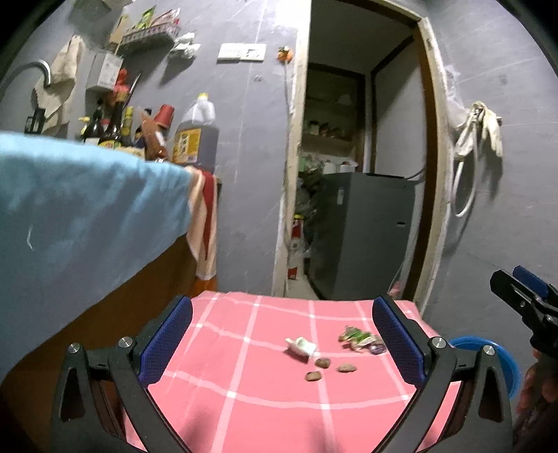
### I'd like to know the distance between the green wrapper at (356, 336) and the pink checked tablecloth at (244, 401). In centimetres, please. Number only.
19.6

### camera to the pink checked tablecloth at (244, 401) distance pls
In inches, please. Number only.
7.1

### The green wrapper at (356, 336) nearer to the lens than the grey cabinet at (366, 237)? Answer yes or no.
Yes.

